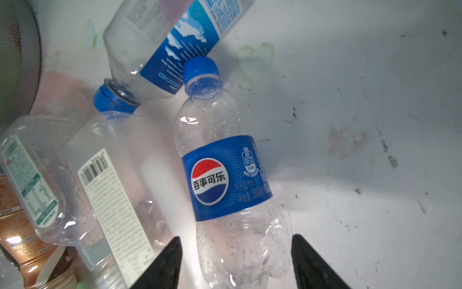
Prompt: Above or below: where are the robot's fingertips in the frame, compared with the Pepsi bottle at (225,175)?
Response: The robot's fingertips appear below the Pepsi bottle at (225,175) in the frame.

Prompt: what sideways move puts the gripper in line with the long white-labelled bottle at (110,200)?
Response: 8.6 cm left, approximately.

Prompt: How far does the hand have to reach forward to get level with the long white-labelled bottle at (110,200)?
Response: About 2.7 cm along the axis.

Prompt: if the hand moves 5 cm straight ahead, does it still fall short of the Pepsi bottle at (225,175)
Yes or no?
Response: no

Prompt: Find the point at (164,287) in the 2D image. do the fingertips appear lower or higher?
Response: In the 2D image, the fingertips appear higher than the point at (164,287).

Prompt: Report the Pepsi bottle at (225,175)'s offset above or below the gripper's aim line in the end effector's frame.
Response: It's 3.1 cm up.

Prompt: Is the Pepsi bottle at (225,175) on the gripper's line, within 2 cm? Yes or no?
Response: no

